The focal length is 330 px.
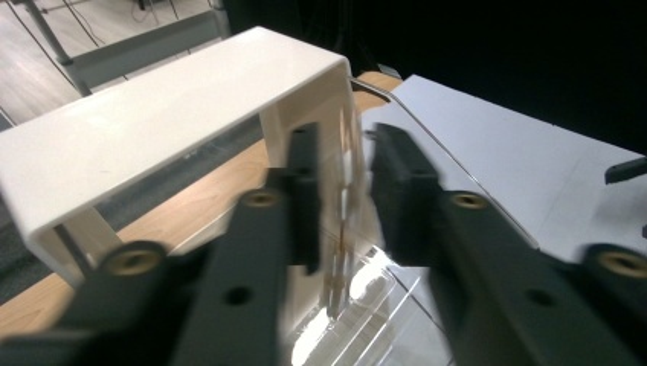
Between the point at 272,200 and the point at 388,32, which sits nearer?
the point at 272,200

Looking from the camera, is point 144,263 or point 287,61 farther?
point 287,61

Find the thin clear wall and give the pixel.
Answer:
(344,206)

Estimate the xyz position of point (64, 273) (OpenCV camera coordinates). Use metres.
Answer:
(-0.073, 0.026, 0.093)

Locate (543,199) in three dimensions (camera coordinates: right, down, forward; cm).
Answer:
(27.7, 2.0, 41.3)

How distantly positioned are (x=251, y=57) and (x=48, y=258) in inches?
4.43

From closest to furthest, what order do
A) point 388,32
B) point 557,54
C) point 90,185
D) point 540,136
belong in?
point 90,185 < point 540,136 < point 557,54 < point 388,32

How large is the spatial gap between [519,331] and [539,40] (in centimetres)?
129.2

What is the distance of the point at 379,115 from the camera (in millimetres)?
542

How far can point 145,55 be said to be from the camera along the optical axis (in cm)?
150.8

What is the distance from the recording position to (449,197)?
0.080m

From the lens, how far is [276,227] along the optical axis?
7.0cm

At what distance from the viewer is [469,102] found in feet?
1.856

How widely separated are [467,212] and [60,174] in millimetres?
119

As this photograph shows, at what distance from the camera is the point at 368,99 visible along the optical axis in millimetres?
575

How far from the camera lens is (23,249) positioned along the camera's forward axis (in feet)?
3.824

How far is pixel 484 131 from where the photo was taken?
20.06 inches

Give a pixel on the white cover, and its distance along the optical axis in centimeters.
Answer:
(151, 121), 12.2 centimeters

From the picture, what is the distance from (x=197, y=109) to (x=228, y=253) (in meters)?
0.082
